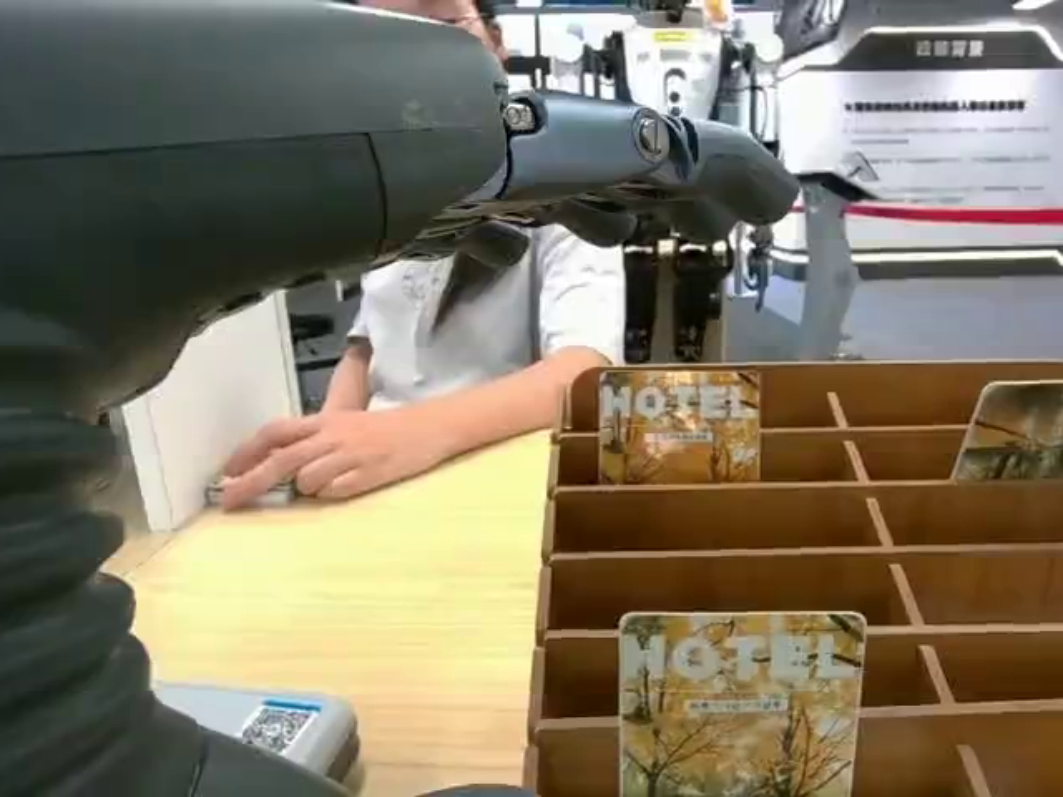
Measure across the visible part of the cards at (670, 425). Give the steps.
Physical size ≈ 5.4 cm
Edges: (600, 425), (759, 425)
Size in pixels = 759 − 600 = 159 px
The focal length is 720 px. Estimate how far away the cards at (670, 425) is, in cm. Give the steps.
Distance = focal length × physical size / size in pixels = 720 × 5.4 / 159 = 24.5 cm
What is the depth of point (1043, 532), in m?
0.225
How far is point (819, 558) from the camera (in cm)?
20.4
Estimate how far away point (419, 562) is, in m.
0.408
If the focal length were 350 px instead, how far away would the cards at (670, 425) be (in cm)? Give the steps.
Distance = focal length × physical size / size in pixels = 350 × 5.4 / 159 = 11.9 cm
